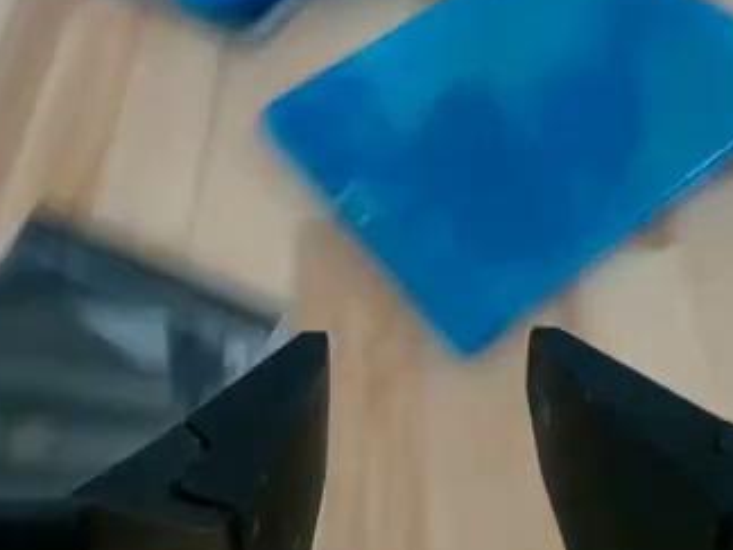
Q: By how much, and which way, is the grey jewel case at <46, 379> off to the side of the gripper? Use millimeters.
A: left: 127
Q: Is it an upward or downward move in the gripper's image to point at the grey jewel case at <46, 379>?
A: down
Q: How far forward must the end effector still travel before its fingertips draw level with the grey jewel case at <46, 379>? Use millimeters.
A: 134
